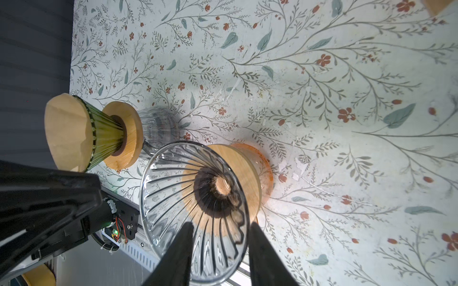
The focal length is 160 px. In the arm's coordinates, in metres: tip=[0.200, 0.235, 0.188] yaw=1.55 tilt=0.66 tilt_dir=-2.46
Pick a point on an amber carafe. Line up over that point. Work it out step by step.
Amber carafe: pixel (268, 170)
Going straight down, the gripper lands at: (253, 192)
Error right in the image ≈ -0.001 m
Error up in the image ≈ 0.008 m
Image right, in the arm's axes = (cos(yaw), sin(yaw)) = (cos(1.55), sin(1.55)) = (0.021, 1.000)
Image up, in the arm's axes = (-sin(yaw), cos(yaw)) = (-1.000, 0.021)
Move = error right × image right + error up × image up = -0.001 × (0.021, 1.000) + 0.008 × (-1.000, 0.021) = (-0.008, -0.001) m
Goal = tip + move = (0.200, 0.235) + (-0.008, -0.001) = (0.192, 0.234) m
Length of the move = √((-0.008)² + (-0.001)²) = 0.008 m
Lined up before moving (within 0.02 m)? 0.008 < 0.02, so yes
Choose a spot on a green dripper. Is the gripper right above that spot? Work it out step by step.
Green dripper: pixel (106, 133)
Going straight down, the gripper lands at: (253, 192)
Error right in the image ≈ -0.177 m
Error up in the image ≈ 0.059 m
Image right, in the arm's axes = (cos(yaw), sin(yaw)) = (cos(1.55), sin(1.55)) = (0.021, 1.000)
Image up, in the arm's axes = (-sin(yaw), cos(yaw)) = (-1.000, 0.021)
Move = error right × image right + error up × image up = -0.177 × (0.021, 1.000) + 0.059 × (-1.000, 0.021) = (-0.063, -0.176) m
Goal = tip + move = (0.200, 0.235) + (-0.063, -0.176) = (0.137, 0.059) m
Length of the move = √((-0.063)² + (-0.176)²) = 0.187 m
Lined up (within 0.02 m)? 0.187 ≥ 0.02, so no
